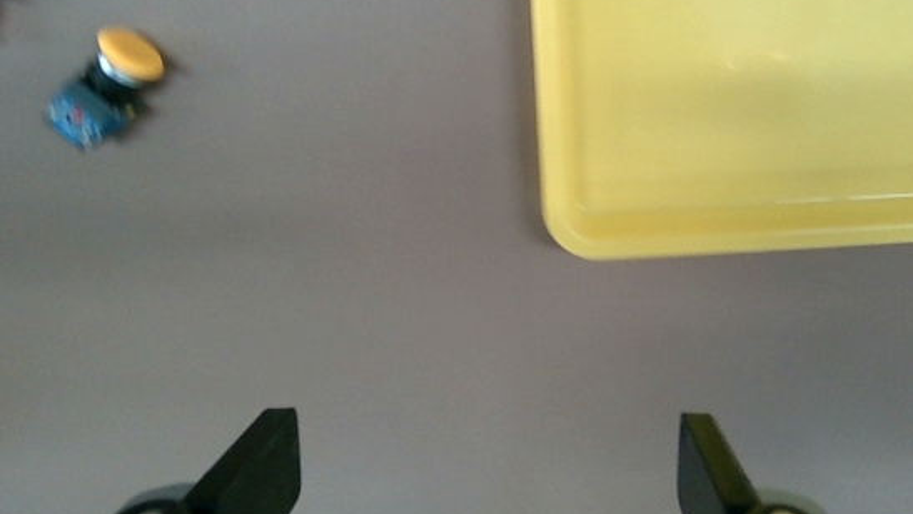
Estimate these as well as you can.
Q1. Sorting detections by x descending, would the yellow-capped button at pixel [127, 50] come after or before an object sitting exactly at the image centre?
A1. after

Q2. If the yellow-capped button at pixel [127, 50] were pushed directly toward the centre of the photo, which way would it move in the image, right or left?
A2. right

